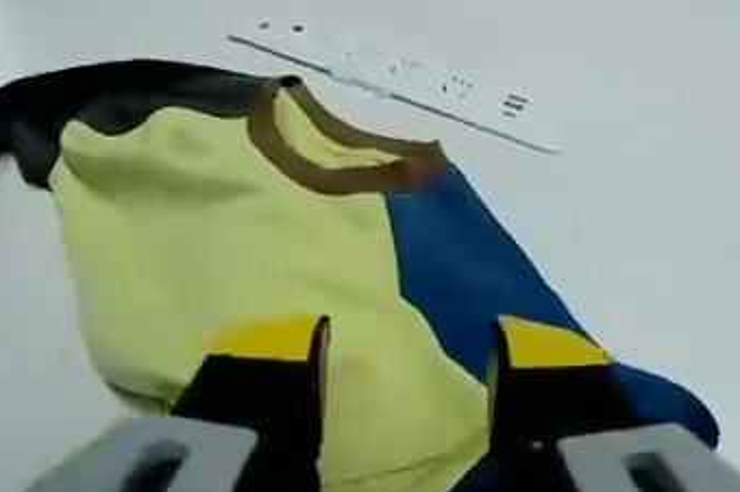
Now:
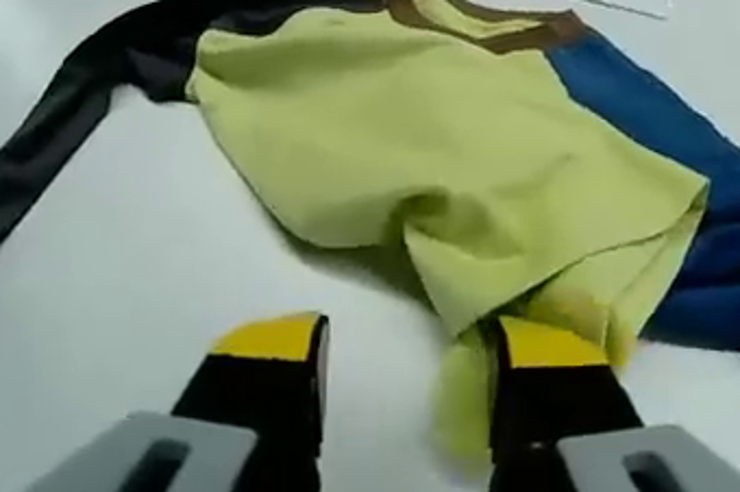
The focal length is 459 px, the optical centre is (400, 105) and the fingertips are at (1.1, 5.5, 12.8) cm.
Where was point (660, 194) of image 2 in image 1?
[443, 414]
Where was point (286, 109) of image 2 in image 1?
[121, 228]
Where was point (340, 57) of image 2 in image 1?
[172, 184]
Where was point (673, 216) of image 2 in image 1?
[451, 442]
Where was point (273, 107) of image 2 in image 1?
[111, 222]
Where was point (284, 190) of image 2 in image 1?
[105, 319]
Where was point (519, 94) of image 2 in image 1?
[339, 255]
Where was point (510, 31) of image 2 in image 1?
[361, 164]
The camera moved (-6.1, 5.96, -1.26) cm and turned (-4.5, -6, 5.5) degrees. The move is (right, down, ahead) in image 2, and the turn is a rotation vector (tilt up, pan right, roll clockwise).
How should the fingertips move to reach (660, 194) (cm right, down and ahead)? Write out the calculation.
Same point in image 1: (443, 414)
Lens distortion: too large to triangulate
Depth by eye ≈ 14.8 cm
Right of the camera ≈ 9.6 cm
Down from the camera ≈ 3.3 cm
From the fingertips = (right, down, depth) − fingertips = (9.6, 3.3, 14.8) − (1.1, 5.5, 12.8) = (8.5, -2.2, 2.0) cm
If I closed now, would that point be between the fingertips? no
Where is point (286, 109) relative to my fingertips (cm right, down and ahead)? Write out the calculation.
Same point in image 1: (121, 228)
Lens distortion: too large to triangulate
Depth by eye ≈ 24.0 cm
Right of the camera = (x − centre x) × depth / focal length = (286 − 400) × 24.0 / 459 = -6.0 cm
Down from the camera = (y − centre y) × depth / focal length = (109 − 105) × 24.0 / 459 = 0.2 cm
From the fingertips = (right, down, depth) − fingertips = (-6.0, 0.2, 24.0) − (1.1, 5.5, 12.8) = (-7.1, -5.3, 11.2) cm
If I closed now, would that point be between the fingertips? no
